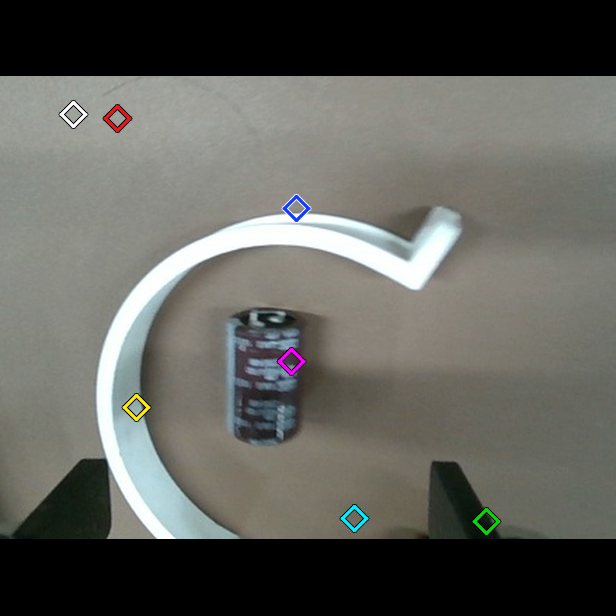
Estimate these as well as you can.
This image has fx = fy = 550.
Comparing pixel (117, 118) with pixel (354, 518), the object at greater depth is pixel (354, 518).
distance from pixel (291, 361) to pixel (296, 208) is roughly 5.8 centimeters
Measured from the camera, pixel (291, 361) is 20.0 centimeters away.
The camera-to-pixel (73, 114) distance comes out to 21.2 centimeters.
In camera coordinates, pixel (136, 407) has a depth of 23.9 centimeters.
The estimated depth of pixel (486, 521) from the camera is 12.1 centimeters.
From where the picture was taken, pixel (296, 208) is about 20.8 centimeters away.
